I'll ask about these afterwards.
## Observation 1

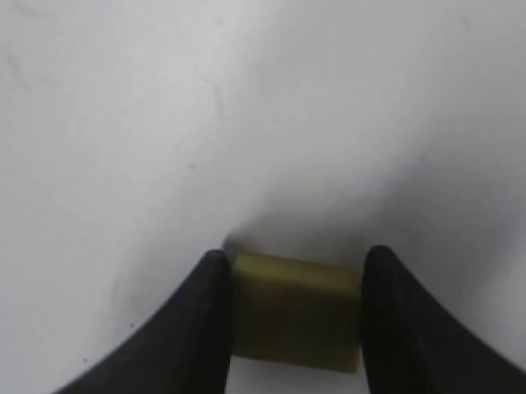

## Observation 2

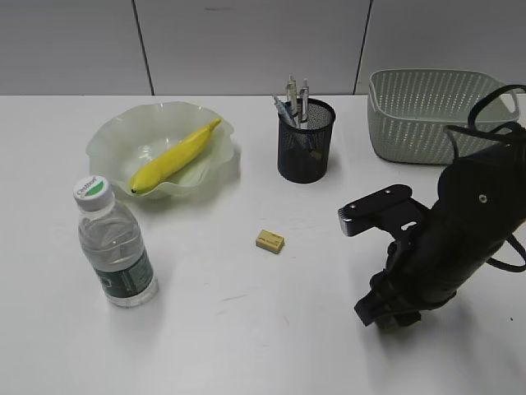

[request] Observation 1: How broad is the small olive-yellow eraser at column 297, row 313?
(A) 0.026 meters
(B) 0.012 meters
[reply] (A)
